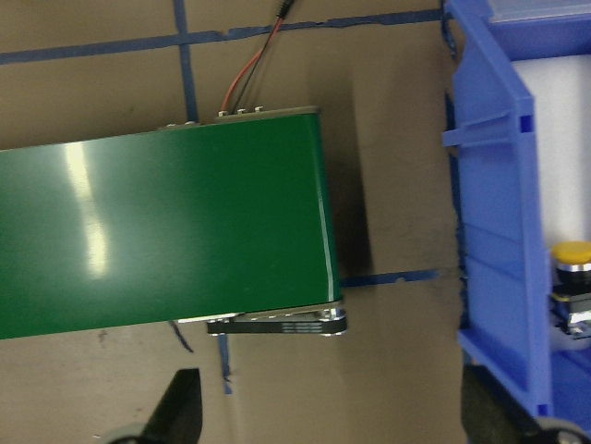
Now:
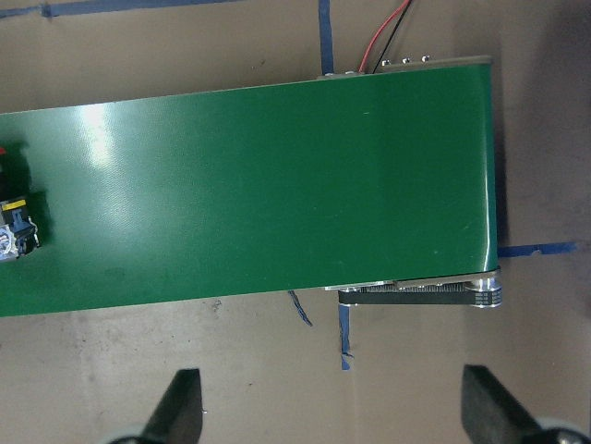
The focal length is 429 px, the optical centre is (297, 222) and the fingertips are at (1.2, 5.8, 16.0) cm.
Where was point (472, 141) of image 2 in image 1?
[305, 184]
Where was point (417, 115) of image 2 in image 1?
[251, 161]
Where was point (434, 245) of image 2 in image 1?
[277, 279]
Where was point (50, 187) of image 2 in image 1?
out of view
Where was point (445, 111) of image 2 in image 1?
[278, 157]
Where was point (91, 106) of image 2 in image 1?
out of view
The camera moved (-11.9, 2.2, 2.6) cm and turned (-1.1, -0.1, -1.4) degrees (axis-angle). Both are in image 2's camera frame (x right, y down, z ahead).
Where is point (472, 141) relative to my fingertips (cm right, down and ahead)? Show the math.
Match in image 1: (305, 184)
Lens distortion: small
With the camera's turn undone = (305, 184) rotated by (1.1, 0.1, 1.4) degrees = (307, 176)
Shift in x = 307 - 472 = -165 px
Pixels from centre = 307 - 297 = 10 px
Depth = (focal length × move right - pixels from centre × move ahead) / shift = (429 × (-11.9) - 10 × 2.6) / (-165) = (-5105.1 - 26) / (-165) = -5131.1 / (-165) = 31.1 cm
Right of the camera = (x - centre x) × depth / focal length = (472 - 297) × 31.1 / 429 = 12.7 cm
Down from the camera = (y - centre y) × depth / focal length = (141 - 222) × 31.1 / 429 = -5.9 cm
From the fingertips = (right, down, depth) - fingertips = (12.7, -5.9, 31.1) - (1.2, 5.8, 16.0) = (11.5, -11.7, 15.1) cm
If I closed now, would that point be between the fingertips? no
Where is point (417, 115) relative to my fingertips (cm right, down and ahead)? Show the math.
Match in image 1: (251, 161)
Lens distortion: small
With the camera's turn undone = (251, 161) rotated by (1.1, 0.1, 1.4) degrees = (253, 151)
Shift in x = 253 - 417 = -164 px
Pixels from centre = 253 - 297 = -44 px
Depth = (focal length × move right - pixels from centre × move ahead) / shift = (429 × (-11.9) - (-44) × 2.6) / (-164) = (-5105.1 - (-114.4)) / (-164) = -4990.7 / (-164) = 30.4 cm
Right of the camera = (x - centre x) × depth / focal length = (417 - 297) × 30.4 / 429 = 8.5 cm
Down from the camera = (y - centre y) × depth / focal length = (115 - 222) × 30.4 / 429 = -7.6 cm
From the fingertips = (right, down, depth) - fingertips = (8.5, -7.6, 30.4) - (1.2, 5.8, 16.0) = (7.3, -13.4, 14.4) cm
If I closed now, would that point be between the fingertips? no
